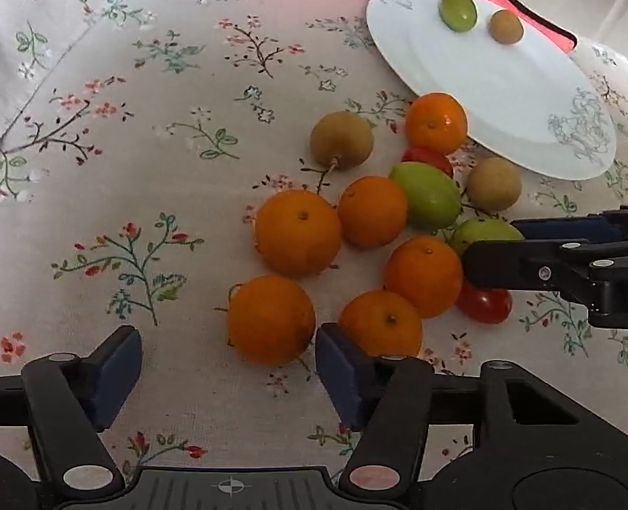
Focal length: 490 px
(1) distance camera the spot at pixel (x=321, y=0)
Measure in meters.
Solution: 0.320 meters
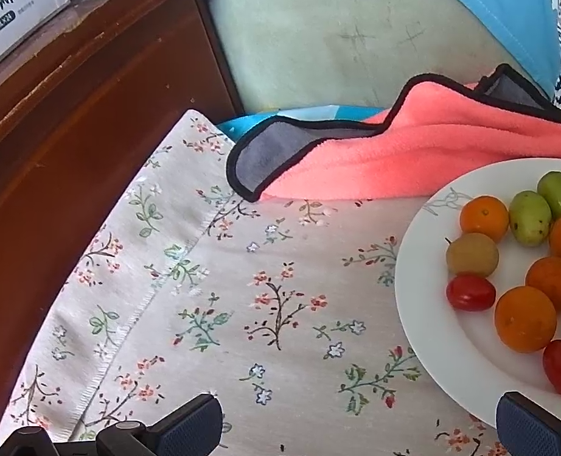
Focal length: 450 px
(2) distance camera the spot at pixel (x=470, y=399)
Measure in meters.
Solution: 0.189 meters
